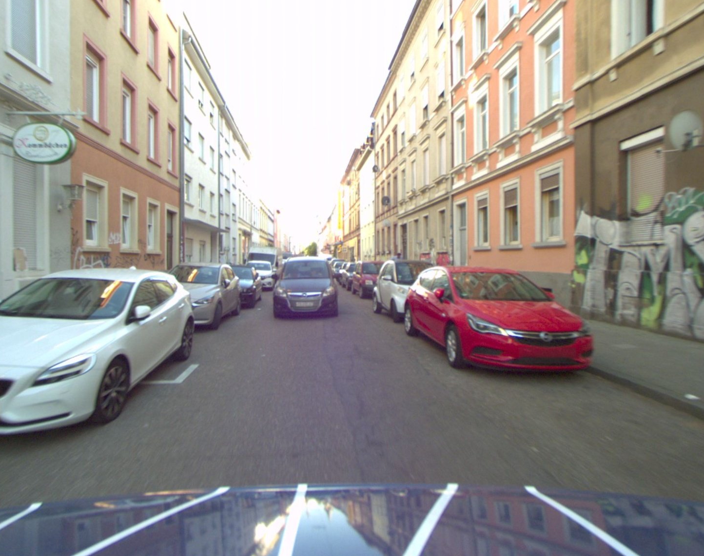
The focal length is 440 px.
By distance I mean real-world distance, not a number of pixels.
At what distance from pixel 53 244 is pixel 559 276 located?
1194 cm

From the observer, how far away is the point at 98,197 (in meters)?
11.4

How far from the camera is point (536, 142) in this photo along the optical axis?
41.0 feet

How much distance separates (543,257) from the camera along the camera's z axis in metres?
12.4

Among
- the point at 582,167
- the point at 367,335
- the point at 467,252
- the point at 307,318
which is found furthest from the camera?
the point at 467,252

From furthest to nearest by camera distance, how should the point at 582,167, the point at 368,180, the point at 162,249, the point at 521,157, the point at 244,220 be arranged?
the point at 368,180, the point at 244,220, the point at 162,249, the point at 521,157, the point at 582,167

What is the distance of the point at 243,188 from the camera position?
37666mm

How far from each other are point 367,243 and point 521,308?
39.7 meters

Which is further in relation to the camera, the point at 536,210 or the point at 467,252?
the point at 467,252

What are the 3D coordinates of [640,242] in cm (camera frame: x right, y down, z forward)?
(556, -72, 939)

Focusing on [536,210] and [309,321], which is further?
[536,210]

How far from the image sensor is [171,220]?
18156 mm

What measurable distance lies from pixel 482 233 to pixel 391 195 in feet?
55.8

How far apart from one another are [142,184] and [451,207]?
40.5 ft

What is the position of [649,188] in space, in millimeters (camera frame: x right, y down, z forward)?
(5506, -1695, 9012)

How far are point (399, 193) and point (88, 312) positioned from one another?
1045 inches

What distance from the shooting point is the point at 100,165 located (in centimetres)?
1120

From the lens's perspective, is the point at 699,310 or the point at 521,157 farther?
the point at 521,157

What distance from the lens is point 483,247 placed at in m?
16.8

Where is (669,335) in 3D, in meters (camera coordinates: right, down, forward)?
(5.33, 0.97, 8.30)

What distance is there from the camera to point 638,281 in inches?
356

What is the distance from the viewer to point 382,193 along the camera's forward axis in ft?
121

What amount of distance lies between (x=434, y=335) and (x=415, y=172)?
2041 cm
